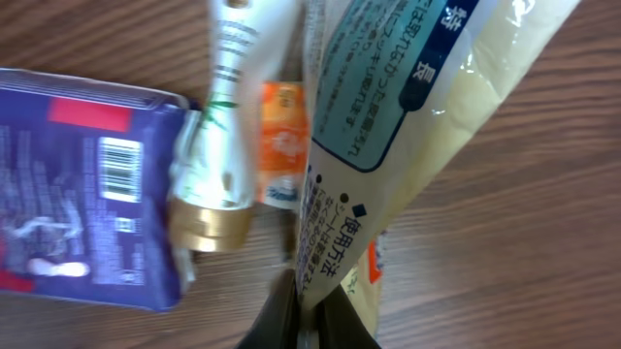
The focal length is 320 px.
Operator: the 3d offset from hand to the barcode at (119, 150) in hand frame
Measure in m. Answer in JSON. Positive means right and down and forward.
Robot: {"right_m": -0.094, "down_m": -0.016, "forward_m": 0.074}
